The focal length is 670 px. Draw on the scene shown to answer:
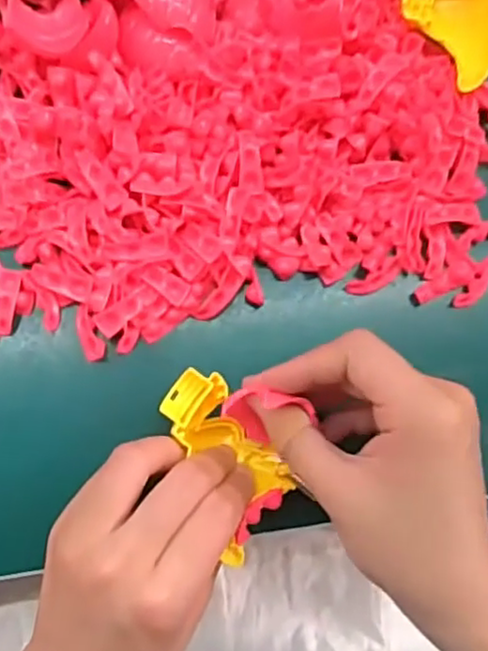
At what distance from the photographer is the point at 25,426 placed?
1.736 ft

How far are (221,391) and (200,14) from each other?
6.90 inches

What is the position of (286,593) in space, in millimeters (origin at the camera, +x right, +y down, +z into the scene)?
(25, 156, 378)

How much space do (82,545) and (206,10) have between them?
246mm

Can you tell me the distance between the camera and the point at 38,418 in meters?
0.532

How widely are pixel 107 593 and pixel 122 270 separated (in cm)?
13.9

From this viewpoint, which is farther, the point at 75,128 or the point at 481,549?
the point at 75,128

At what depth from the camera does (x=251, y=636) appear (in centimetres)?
36.9

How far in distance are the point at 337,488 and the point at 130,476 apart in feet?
0.260

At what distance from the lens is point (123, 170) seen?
305 mm

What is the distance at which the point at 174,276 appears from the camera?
308 mm

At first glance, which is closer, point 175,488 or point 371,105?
point 175,488

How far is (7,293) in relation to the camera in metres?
0.304

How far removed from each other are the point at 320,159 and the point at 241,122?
0.040 meters

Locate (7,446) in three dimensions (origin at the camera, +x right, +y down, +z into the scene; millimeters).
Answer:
(-188, 97, 521)

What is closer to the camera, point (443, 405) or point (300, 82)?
point (443, 405)

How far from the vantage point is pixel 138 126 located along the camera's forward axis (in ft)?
1.012

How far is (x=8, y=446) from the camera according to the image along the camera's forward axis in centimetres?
52.2

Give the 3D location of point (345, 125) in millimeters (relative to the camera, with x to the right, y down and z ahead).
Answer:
(47, -92, 316)

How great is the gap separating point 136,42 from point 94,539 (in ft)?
0.734

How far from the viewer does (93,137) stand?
1.001 ft
